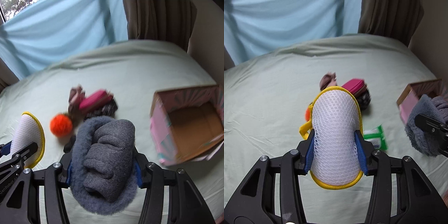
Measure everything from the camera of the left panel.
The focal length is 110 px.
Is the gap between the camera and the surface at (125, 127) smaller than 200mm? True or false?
True
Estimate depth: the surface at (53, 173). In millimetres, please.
62mm
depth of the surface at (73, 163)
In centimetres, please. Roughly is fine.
8cm
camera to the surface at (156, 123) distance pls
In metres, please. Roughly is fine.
0.22m
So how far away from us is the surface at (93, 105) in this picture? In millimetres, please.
289mm
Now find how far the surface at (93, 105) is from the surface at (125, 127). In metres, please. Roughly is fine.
0.20m
